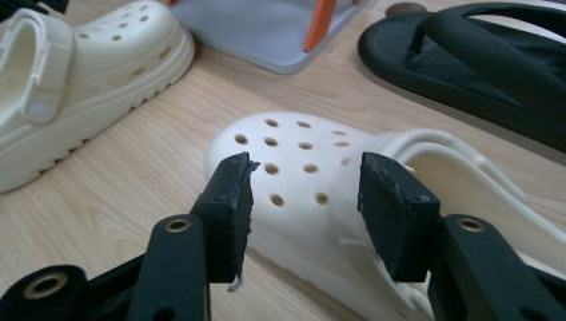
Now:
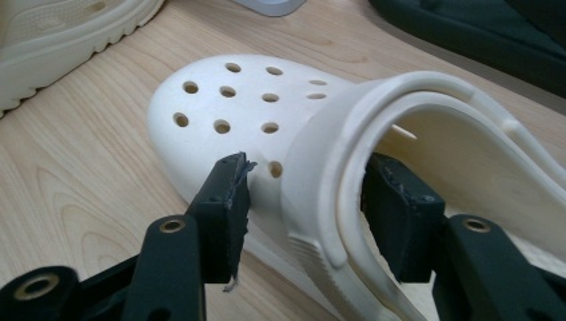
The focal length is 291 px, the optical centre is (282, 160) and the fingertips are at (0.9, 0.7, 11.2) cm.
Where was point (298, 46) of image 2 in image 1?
[308, 98]
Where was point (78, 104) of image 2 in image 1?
[121, 152]
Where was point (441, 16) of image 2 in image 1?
[422, 74]
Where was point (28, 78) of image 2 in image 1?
[78, 131]
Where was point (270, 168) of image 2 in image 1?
[316, 197]
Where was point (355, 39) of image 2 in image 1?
[355, 92]
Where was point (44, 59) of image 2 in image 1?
[93, 115]
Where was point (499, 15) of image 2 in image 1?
[464, 73]
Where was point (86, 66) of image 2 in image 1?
[125, 119]
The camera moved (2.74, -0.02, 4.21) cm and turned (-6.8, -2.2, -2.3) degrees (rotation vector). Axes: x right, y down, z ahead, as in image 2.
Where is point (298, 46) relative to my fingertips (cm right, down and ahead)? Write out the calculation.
Same point in image 1: (308, 98)
Lens distortion: small
With the camera's turn undone = (308, 98) rotated by (6.8, 2.2, 2.3) degrees = (324, 62)
Disparity in x = 324 - 298 = 26 px
Pixels from centre = 324 - 282 = 42 px
Depth = (focal length * move right - pixels from centre * move ahead) / disparity = (291 * 2.74 - 42 * 4.21) / 26 = (797.34 - 176.82) / 26 = 620.52 / 26 = 23.9 cm
Right of the camera = (x - centre x) * depth / focal length = (298 - 282) * 23.9 / 291 = 1.3 cm
Down from the camera = (y - centre y) * depth / focal length = (46 - 160) * 23.9 / 291 = -9.4 cm
From the fingertips = (right, down, depth) - fingertips = (1.3, -9.4, 23.9) - (0.9, 0.7, 11.2) = (0.4, -10.1, 12.7) cm
Between the fingers? no
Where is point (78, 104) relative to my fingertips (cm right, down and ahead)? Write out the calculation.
Same point in image 1: (121, 152)
Lens distortion: small
With the camera's turn undone = (121, 152) rotated by (6.8, 2.2, 2.3) degrees = (135, 111)
Disparity in x = 135 - 78 = 57 px
Pixels from centre = 135 - 282 = -147 px
Depth = (focal length * move right - pixels from centre * move ahead) / disparity = (291 * 2.74 - (-147) * 4.21) / 57 = (797.34 - (-618.87)) / 57 = 1416.21 / 57 = 24.8 cm
Right of the camera ~ -17.6 cm
Down from the camera ~ -4.8 cm
From the fingertips = (right, down, depth) - fingertips = (-17.6, -4.8, 24.8) - (0.9, 0.7, 11.2) = (-18.5, -5.5, 13.6) cm
Between the fingers? no
